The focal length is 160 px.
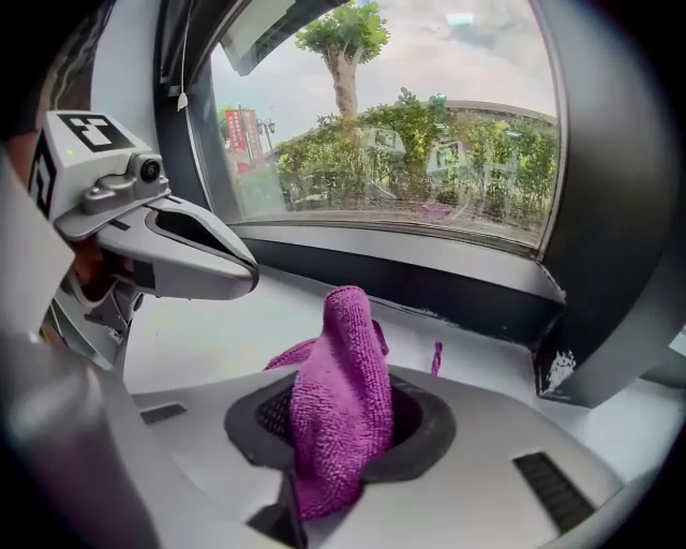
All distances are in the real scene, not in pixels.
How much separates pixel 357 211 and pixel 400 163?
8.7 cm

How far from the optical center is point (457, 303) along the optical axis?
111 mm

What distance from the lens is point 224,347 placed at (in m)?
0.139

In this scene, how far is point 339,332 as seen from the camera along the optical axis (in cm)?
9.0

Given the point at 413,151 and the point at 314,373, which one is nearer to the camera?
the point at 314,373

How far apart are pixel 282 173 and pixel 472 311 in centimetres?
35.2

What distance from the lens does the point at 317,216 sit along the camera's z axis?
0.865 ft

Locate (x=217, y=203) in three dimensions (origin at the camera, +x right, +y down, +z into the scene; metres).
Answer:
(-0.496, -0.300, 0.509)

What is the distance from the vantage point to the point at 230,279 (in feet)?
0.281

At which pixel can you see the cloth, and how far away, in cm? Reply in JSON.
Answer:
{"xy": [344, 398], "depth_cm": 5.8}

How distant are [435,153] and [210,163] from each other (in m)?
0.713

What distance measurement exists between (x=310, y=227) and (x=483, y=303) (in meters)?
0.226

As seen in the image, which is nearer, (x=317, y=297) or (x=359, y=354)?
(x=359, y=354)

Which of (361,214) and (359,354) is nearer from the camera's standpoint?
(359,354)

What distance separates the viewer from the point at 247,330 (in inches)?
6.10

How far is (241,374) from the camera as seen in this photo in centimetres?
11.4

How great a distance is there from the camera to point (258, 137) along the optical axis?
248mm

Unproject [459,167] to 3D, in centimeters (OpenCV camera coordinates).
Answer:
(11.9, -11.4, 12.5)
